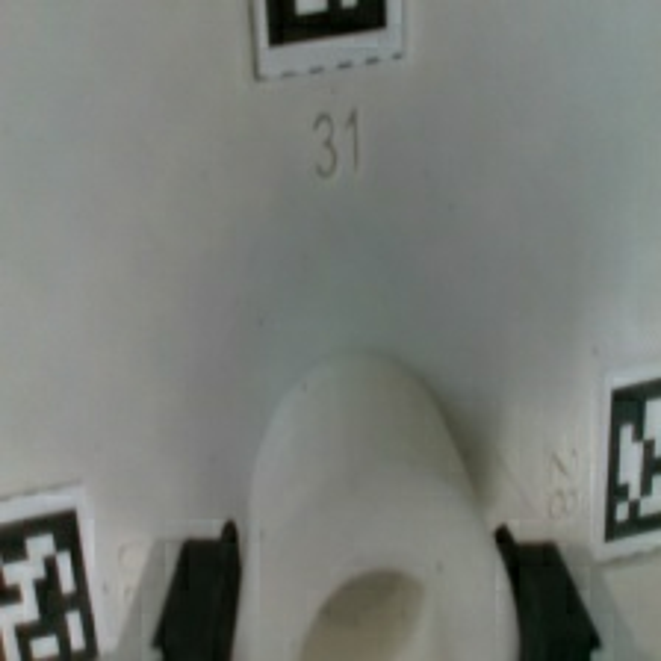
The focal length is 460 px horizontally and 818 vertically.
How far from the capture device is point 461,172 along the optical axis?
0.280 ft

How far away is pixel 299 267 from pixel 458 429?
3.7cm

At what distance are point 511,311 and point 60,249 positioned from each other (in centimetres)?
8.3

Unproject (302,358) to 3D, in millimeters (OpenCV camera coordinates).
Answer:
(-6, 4, 90)

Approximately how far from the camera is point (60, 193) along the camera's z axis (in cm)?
8.1

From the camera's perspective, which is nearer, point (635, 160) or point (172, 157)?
point (172, 157)

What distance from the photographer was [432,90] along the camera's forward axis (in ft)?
0.270

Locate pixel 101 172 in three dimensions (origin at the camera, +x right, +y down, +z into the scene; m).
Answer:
(-0.040, -0.015, 0.081)

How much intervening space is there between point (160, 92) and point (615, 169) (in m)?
0.096

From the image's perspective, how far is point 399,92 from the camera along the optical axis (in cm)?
8.2

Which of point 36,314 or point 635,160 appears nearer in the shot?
point 36,314

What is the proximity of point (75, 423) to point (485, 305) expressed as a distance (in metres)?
0.079

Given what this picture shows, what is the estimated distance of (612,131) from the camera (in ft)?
0.339

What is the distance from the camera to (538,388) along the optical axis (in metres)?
0.094

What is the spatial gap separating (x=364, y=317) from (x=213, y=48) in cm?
3.8

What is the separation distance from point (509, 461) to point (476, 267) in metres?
0.025

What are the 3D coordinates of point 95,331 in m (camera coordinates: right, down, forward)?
(-0.044, 0.001, 0.086)

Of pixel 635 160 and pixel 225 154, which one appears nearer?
pixel 225 154

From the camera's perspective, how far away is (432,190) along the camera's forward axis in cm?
8.6

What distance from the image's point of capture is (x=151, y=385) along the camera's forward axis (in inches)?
3.48

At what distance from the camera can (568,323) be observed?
0.092 m
